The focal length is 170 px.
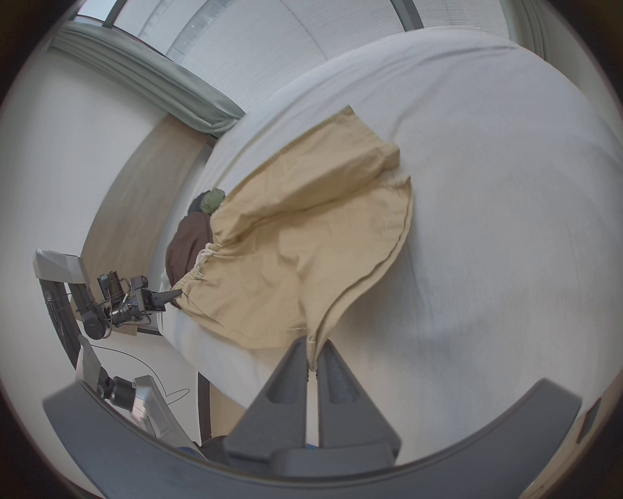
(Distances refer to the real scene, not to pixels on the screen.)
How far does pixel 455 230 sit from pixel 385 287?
0.100 meters

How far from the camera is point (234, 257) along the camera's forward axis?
0.329 metres

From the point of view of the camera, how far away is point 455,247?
0.143m

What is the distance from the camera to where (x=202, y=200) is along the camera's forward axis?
1.807 feet

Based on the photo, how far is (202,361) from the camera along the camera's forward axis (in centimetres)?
32.4

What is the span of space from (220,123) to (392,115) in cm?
128.9

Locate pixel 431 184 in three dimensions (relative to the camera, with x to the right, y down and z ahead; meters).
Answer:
(0.151, -0.083, 0.175)

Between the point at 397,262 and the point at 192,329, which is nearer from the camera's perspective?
the point at 397,262

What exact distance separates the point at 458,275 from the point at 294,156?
368 mm

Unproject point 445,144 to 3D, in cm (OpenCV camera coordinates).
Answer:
(19.0, -15.0, 17.3)

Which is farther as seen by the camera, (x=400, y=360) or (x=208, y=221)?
(x=208, y=221)

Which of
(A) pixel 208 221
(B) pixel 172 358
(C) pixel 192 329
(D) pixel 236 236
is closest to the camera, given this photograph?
(D) pixel 236 236

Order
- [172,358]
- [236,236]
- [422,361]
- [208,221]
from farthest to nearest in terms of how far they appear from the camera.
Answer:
[172,358]
[208,221]
[236,236]
[422,361]

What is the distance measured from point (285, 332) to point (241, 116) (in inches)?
57.72

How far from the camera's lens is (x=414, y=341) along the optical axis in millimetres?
140

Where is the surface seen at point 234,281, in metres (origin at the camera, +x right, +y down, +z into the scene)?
(-0.147, 0.059, 0.304)

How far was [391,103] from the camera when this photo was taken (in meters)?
0.253

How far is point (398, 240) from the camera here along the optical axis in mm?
164

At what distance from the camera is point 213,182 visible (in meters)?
0.694

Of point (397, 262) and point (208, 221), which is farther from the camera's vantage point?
point (208, 221)

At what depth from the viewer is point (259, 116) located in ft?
2.389

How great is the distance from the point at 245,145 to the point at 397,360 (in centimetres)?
77.6

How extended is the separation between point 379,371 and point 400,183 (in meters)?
0.222
